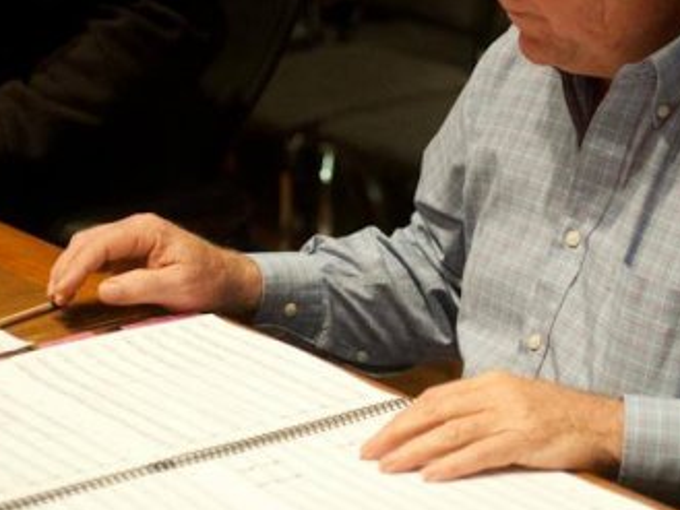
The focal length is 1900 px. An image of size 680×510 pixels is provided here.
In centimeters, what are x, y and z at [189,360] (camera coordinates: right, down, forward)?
(-13, 9, 164)

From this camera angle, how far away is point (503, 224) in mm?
1785

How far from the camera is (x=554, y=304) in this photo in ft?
5.59

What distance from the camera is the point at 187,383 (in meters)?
1.59

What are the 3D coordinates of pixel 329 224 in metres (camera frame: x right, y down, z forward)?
(-0.02, -0.06, 3.72)

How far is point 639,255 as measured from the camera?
1633mm

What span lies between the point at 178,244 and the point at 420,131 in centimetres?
184

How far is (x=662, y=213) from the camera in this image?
163cm

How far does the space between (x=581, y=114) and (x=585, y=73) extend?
2.7 inches

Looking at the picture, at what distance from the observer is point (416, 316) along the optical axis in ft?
6.30

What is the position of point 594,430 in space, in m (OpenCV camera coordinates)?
(0.19, 0.13, 1.43)

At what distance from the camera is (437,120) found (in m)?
3.71

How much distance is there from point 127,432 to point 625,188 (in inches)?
19.4

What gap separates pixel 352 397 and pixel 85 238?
0.39 metres

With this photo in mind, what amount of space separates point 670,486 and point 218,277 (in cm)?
54

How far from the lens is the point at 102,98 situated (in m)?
2.40

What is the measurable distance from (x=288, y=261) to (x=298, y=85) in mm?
2144

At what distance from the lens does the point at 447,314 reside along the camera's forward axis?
1.94 meters
